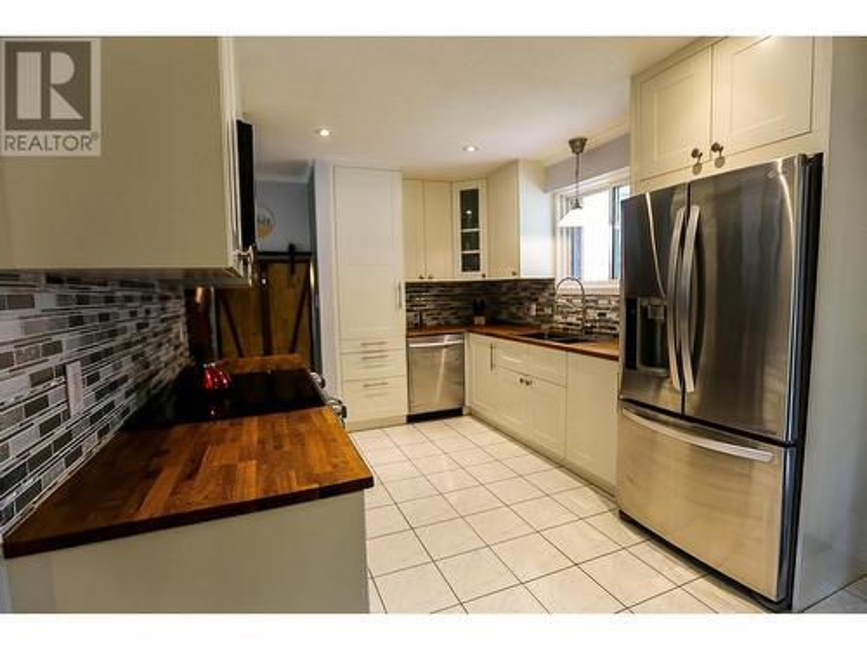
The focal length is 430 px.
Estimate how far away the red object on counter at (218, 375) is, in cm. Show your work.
Endpoints: (215, 362), (215, 390)
Real span ≈ 12.4 cm
Span in the image = 390 − 362 = 28 px
Depth = focal length × real span ÷ span in the image = 430 × 12.4 ÷ 28 = 190.4 cm
